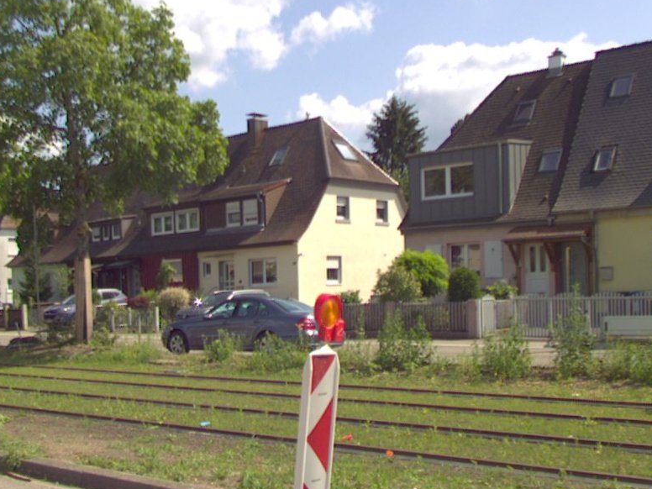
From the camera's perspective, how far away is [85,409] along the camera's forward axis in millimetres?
12822

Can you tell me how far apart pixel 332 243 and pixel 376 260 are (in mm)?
3338

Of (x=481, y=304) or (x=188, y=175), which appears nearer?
(x=188, y=175)

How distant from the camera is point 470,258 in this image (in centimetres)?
3128

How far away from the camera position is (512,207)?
30272 millimetres

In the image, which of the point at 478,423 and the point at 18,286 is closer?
the point at 478,423

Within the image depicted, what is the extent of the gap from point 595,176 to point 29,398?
825 inches

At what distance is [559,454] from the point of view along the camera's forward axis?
336 inches

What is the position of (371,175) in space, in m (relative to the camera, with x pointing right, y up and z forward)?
(2.09, 3.20, 40.89)

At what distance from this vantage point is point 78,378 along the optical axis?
18.2m

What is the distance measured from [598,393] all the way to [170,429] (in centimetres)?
650

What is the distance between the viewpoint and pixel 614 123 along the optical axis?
30586 mm

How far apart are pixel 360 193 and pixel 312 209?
3134 millimetres

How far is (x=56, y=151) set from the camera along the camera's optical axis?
83.1 feet

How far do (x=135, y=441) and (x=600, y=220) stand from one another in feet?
70.7

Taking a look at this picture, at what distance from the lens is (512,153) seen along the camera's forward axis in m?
30.6

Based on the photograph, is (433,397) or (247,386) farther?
(247,386)

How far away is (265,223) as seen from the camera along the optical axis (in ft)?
123

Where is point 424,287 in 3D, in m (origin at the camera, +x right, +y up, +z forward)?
(3.04, -1.33, 26.74)

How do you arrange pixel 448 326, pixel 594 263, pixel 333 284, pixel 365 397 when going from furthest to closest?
pixel 333 284 > pixel 594 263 > pixel 448 326 > pixel 365 397

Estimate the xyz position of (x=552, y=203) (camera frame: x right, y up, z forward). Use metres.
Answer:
(7.63, 1.32, 29.76)

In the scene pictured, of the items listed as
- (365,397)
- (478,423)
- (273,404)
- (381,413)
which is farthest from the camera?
(365,397)

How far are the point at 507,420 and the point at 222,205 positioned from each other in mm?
29390
